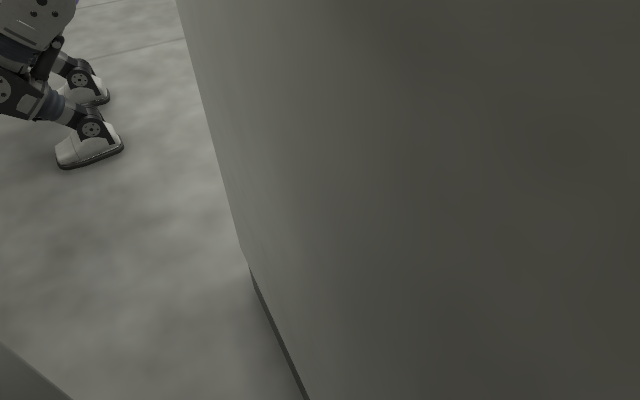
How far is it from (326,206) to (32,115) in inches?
47.68

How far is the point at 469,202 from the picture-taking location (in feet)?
0.449

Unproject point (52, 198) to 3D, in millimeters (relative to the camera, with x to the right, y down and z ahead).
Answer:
(-774, -4, 1244)

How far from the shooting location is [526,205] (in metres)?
0.114

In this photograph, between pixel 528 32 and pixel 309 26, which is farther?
pixel 309 26

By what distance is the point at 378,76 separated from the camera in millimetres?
162

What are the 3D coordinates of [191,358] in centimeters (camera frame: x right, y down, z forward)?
(-26.9, 33.2, 90.1)

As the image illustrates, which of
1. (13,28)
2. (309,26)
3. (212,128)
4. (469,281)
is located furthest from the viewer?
(13,28)

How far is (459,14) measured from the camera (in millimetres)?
113

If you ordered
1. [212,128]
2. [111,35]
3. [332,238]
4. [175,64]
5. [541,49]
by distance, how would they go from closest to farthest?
[541,49] < [332,238] < [212,128] < [175,64] < [111,35]

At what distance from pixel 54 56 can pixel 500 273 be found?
1.326 meters

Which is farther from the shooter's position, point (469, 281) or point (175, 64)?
point (175, 64)

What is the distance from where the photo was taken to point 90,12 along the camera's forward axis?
215.9cm

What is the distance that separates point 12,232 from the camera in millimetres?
1158

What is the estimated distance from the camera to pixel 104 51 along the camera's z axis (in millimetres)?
1865

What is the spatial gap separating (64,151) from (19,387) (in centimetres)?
110.9

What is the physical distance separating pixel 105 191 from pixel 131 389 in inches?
24.40

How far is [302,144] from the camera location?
0.912 feet

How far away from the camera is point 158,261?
1.077 meters

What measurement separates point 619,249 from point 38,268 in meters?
1.254

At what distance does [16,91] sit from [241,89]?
103.2 cm

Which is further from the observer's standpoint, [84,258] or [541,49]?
[84,258]

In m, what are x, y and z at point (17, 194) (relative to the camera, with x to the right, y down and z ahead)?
(-0.886, -0.016, 1.260)
